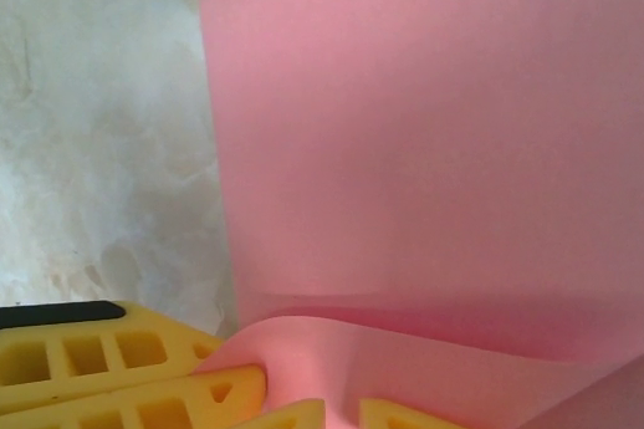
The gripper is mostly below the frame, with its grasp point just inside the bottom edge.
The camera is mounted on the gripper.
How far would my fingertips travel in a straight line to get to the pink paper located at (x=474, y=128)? 5.8 centimetres
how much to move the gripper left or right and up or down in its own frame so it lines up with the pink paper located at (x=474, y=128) 2.0 centimetres right, then 5.4 centimetres up
